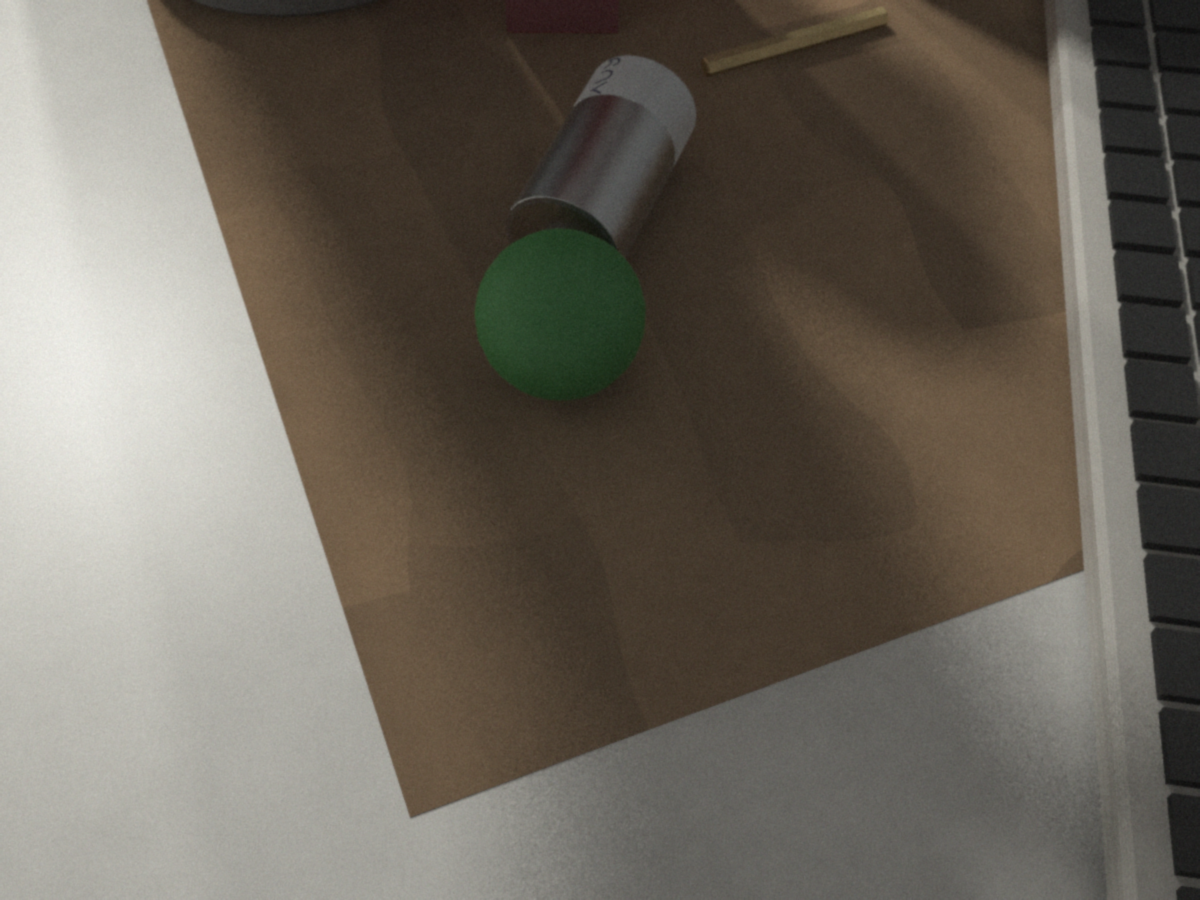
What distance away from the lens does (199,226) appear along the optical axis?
0.39 metres

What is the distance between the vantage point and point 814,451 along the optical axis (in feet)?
1.13

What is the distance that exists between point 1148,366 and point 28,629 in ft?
0.91

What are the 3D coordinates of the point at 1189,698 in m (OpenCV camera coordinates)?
(0.125, 0.053, 0.288)

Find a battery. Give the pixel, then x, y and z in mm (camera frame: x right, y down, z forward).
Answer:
[609,155], at (3, -78, 360)

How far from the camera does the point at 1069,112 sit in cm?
39.9

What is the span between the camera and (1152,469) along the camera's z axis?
1.055ft

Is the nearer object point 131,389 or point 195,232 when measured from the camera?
point 131,389

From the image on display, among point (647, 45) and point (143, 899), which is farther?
point (647, 45)

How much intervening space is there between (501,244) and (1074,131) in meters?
0.17

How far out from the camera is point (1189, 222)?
36.9cm

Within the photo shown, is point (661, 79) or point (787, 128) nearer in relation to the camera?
point (661, 79)

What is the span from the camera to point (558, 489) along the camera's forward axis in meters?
0.34

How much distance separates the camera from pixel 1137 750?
0.28m

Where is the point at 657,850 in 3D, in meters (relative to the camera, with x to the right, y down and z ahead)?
(0.012, 0.084, 0.285)

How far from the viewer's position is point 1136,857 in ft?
0.89

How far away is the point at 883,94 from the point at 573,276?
0.15m

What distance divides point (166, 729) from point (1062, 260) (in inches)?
10.42
